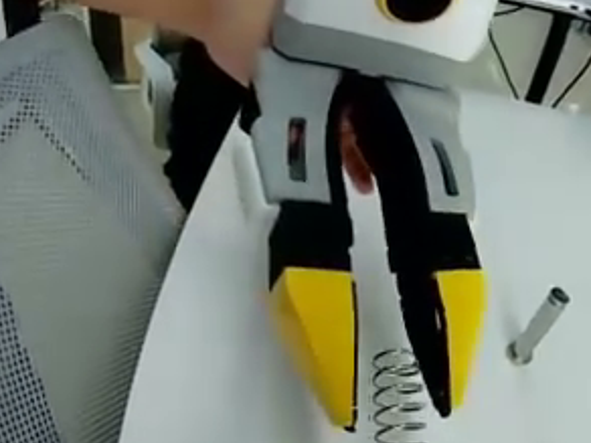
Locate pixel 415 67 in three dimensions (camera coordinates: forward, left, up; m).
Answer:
(0.153, -0.043, 0.060)

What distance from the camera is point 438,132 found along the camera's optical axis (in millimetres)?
156

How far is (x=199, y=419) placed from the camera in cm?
19.8

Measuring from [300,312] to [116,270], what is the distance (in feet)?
0.58

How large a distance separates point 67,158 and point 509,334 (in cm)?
29.4

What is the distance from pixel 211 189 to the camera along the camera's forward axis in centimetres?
34.9

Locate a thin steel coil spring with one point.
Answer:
(401, 403)

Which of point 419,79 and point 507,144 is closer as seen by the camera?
point 419,79

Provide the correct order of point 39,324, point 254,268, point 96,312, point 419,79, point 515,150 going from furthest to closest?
point 515,150 → point 254,268 → point 96,312 → point 39,324 → point 419,79

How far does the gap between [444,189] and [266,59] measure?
8.1 centimetres

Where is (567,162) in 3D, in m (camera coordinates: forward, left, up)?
(0.428, -0.311, 0.080)

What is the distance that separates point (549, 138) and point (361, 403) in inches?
17.38

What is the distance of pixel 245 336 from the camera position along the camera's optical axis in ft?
0.78

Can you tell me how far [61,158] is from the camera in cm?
22.6

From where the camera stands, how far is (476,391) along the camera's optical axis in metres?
0.21

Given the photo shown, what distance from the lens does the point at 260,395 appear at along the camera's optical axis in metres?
0.21

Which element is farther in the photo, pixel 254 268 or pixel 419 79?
pixel 254 268

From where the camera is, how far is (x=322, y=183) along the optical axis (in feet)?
0.45
